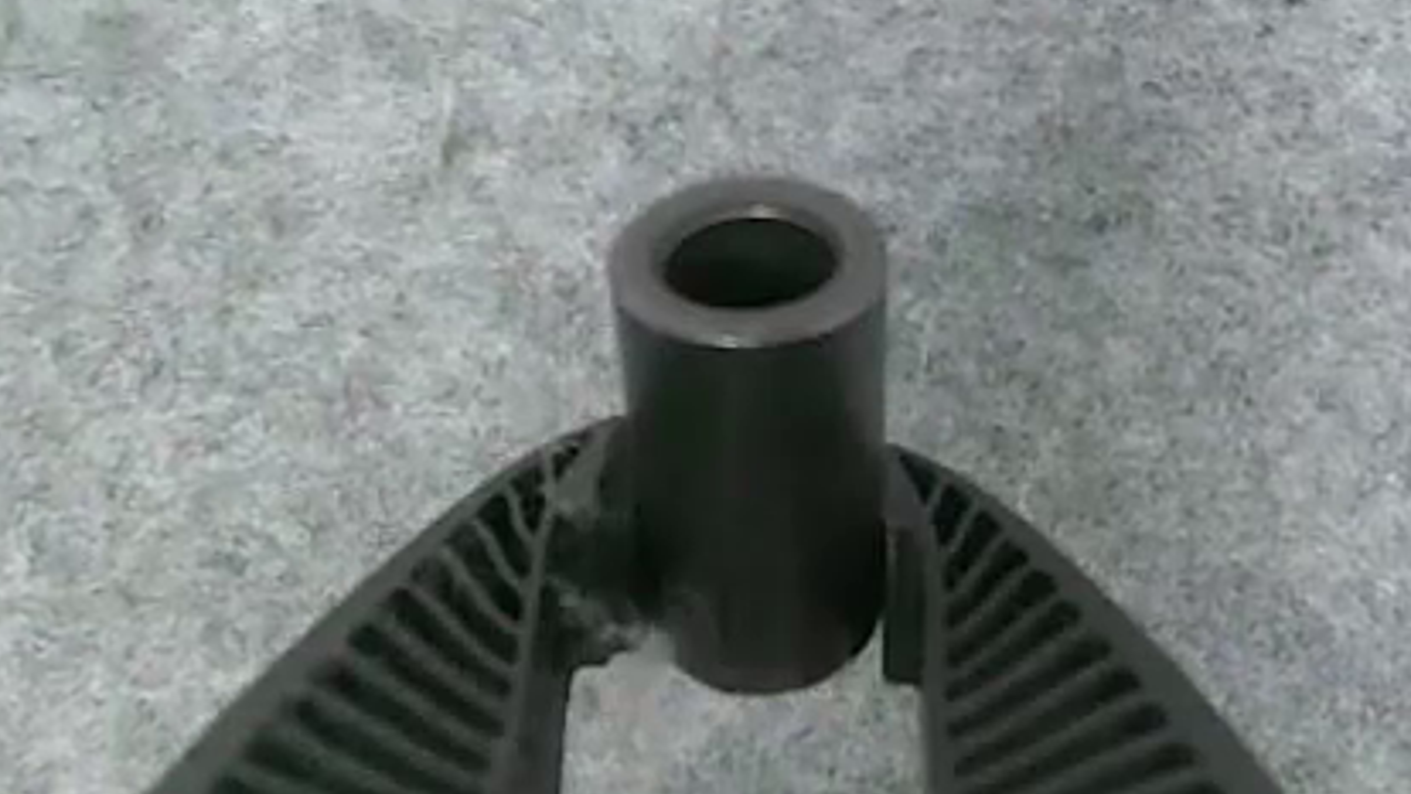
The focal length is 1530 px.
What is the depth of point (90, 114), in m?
0.27
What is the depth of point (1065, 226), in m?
0.26
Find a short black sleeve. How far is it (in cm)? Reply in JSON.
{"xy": [744, 434], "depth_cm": 11.1}
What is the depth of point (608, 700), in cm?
22.8
